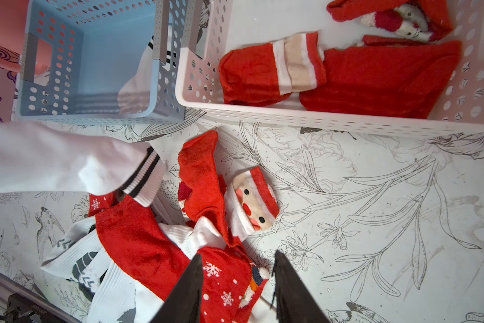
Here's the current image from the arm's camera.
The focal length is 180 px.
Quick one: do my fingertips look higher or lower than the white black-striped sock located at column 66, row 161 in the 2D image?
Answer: lower
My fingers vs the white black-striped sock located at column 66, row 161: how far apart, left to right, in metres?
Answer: left by 0.166
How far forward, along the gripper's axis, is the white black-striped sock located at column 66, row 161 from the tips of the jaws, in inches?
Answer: 3.7
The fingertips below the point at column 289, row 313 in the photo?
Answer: no
